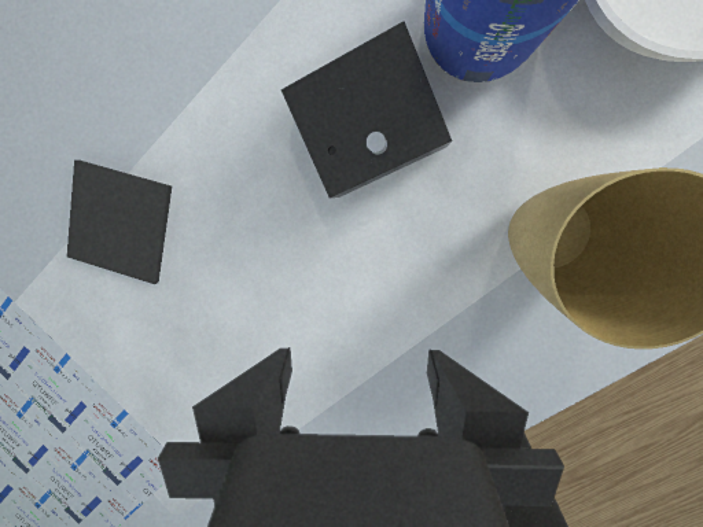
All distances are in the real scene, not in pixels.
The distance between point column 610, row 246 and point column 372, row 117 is 14.9 cm.
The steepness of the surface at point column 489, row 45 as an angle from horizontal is 90°.
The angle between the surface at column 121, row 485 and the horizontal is 0°.
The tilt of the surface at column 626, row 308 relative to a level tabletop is 87°.
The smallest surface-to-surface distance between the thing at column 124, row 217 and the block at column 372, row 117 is 10.6 cm.
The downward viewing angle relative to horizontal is 76°.
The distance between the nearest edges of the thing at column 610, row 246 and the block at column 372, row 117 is 5.2 cm.
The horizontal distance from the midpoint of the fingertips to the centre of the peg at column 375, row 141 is 8.9 cm.
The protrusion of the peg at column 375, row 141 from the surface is 1.3 cm.
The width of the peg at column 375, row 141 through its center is 1.0 cm.
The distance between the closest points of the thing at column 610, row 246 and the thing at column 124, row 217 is 22.4 cm.
